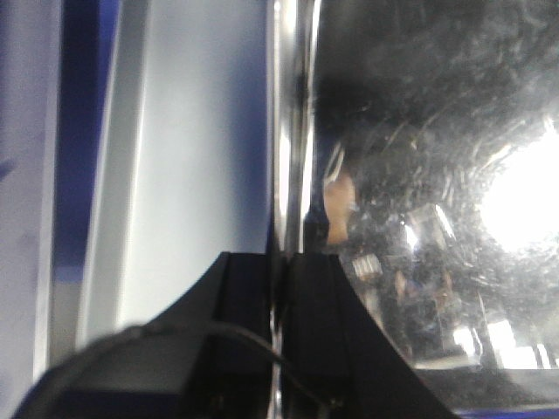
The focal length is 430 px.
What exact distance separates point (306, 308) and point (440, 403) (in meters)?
0.031

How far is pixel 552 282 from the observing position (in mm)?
160

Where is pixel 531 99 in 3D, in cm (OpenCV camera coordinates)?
(9.3, -3.2, 15.5)

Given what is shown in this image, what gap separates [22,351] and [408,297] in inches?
6.82

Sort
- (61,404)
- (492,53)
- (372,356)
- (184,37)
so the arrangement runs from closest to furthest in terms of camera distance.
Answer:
(61,404)
(372,356)
(492,53)
(184,37)

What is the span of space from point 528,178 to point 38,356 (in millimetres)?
209

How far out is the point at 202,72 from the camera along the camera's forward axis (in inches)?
8.46

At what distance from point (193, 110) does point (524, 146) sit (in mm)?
144

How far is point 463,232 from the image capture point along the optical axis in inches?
6.28

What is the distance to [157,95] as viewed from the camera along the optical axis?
217mm

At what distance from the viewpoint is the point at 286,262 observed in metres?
0.112

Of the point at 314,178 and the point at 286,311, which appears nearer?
the point at 286,311

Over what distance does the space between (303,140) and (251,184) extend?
0.054 metres

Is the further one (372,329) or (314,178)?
(314,178)

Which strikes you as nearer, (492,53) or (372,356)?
(372,356)

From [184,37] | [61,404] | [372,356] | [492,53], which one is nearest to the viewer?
[61,404]

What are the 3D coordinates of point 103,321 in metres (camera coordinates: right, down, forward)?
(-0.077, 0.061, 0.202)

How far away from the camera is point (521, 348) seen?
0.537ft

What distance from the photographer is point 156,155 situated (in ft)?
0.705

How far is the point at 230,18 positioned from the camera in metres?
0.211

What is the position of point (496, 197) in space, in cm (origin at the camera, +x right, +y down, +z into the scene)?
(8.2, 0.3, 15.8)

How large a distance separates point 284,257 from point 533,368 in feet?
0.396

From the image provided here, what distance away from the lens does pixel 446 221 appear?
16.0 cm
